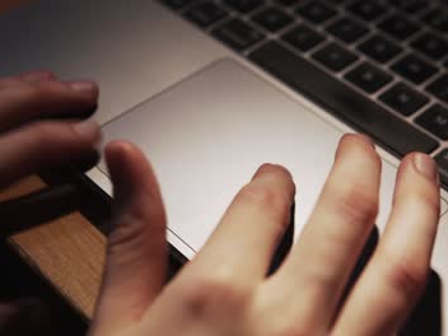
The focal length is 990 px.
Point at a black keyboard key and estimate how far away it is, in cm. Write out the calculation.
Position in the image: (343, 101)
Opposite edges: (257, 50), (430, 152)
Size in pixels = sqrt((430 - 257)^2 + (152 - 50)^2) = 201 px
Real size: about 8.8 cm
Depth = focal length * real size / size in pixels = 990 * 8.8 / 201 = 43.3 cm
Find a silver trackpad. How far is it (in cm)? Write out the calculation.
Position in the image: (227, 147)
Opposite edges: (105, 141), (395, 169)
Size in pixels = sqrt((395 - 105)^2 + (169 - 141)^2) = 291 px
Real size: about 12.3 cm
Depth = focal length * real size / size in pixels = 990 * 12.3 / 291 = 41.8 cm
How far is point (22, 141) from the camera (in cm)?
39.5
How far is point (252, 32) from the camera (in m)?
0.466
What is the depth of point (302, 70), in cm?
44.8
